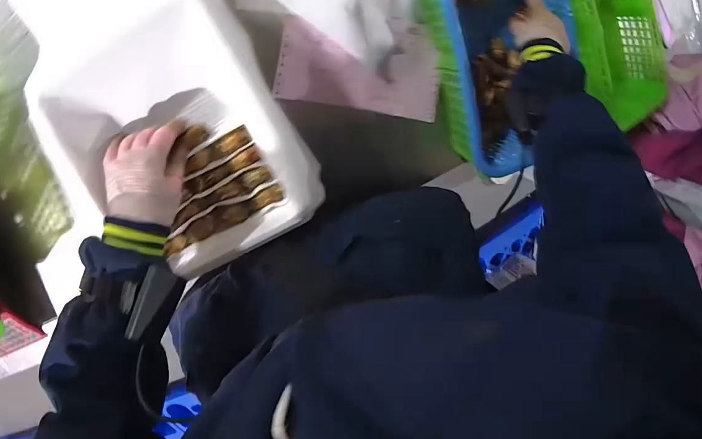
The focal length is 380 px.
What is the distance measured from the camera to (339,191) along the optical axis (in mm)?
564

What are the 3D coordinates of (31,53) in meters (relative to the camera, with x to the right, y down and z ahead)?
(-0.426, -0.225, 0.342)

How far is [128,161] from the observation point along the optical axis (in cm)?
32.1

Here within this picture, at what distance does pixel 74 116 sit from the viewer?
31.5 centimetres

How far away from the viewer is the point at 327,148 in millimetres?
521

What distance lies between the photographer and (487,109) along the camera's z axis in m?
0.507

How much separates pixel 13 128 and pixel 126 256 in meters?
0.319

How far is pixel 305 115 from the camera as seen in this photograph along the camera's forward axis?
0.489m

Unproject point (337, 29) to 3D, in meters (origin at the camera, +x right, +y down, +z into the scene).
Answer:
(-0.011, -0.240, 0.439)

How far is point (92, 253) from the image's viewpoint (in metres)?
0.285

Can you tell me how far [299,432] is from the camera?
0.556 feet

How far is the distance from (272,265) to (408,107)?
29.8 centimetres

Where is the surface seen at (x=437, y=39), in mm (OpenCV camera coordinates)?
(124, -240, 465)

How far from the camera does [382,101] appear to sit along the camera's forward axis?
51.3cm
